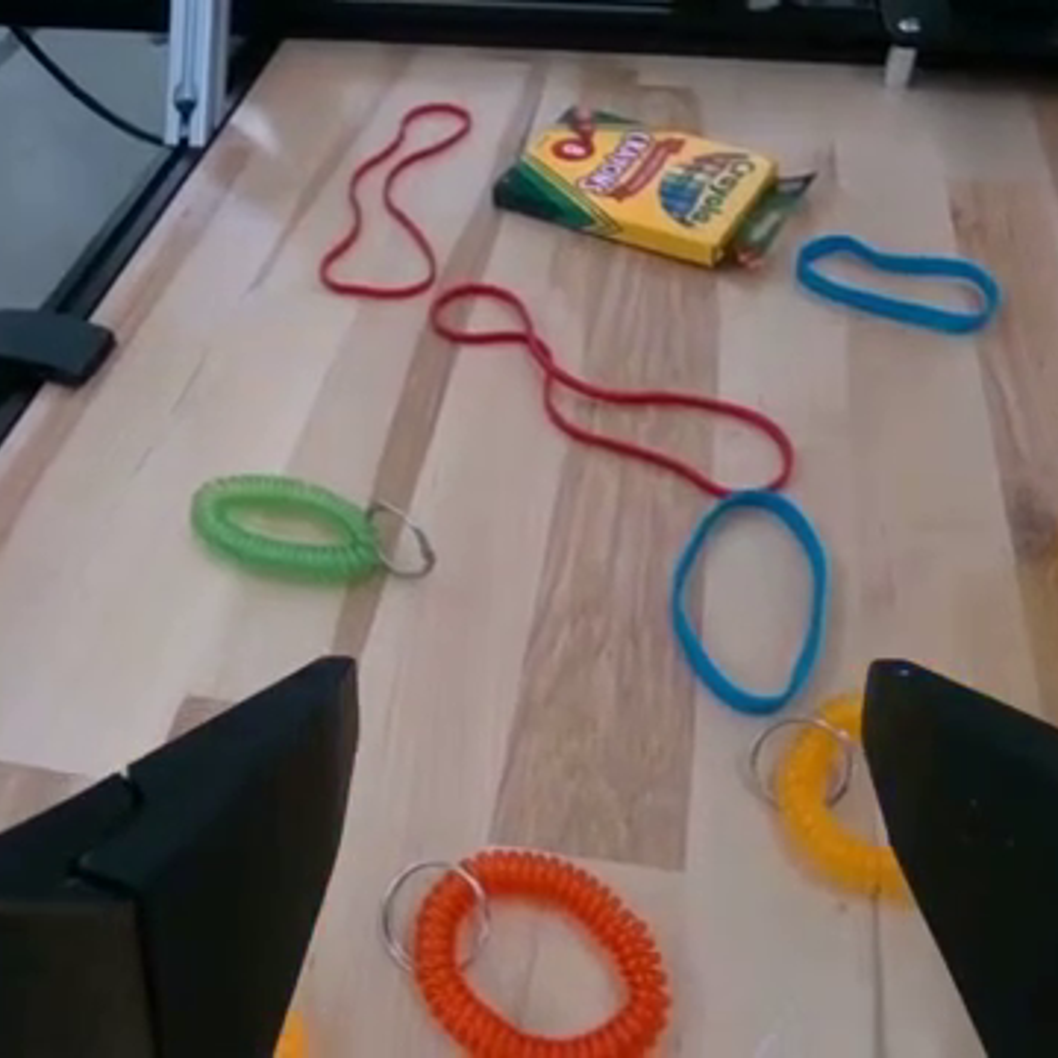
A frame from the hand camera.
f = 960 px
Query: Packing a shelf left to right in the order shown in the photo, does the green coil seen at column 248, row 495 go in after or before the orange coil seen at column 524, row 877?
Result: before
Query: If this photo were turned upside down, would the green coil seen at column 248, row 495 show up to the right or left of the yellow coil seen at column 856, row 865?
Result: right
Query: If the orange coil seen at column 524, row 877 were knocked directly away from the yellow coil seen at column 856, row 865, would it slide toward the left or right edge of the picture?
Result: left
